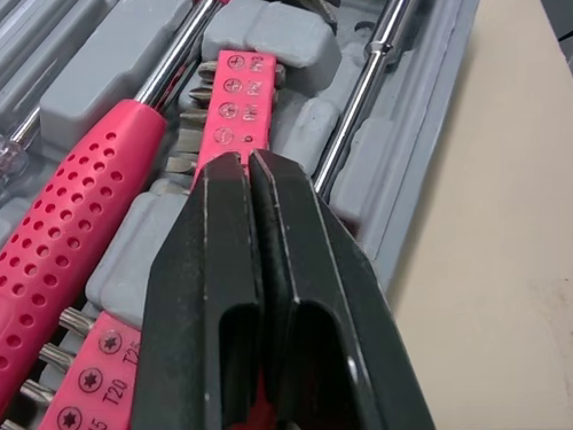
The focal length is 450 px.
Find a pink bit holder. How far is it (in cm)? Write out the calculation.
Position in the image: (240, 102)
Edge pixels: (206, 116), (269, 129)
Size in pixels = √((269 - 206)² + (129 - 116)²) = 64 px
Physical size ≈ 1.7 cm
Depth = focal length × physical size / size in pixels = 450 × 1.7 / 64 = 12.0 cm
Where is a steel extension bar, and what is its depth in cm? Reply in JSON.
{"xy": [371, 84], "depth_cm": 12.8}
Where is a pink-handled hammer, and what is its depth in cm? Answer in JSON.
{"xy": [61, 245], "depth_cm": 10.5}
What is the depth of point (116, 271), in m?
0.10
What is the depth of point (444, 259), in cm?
11.6
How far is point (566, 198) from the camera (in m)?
0.12
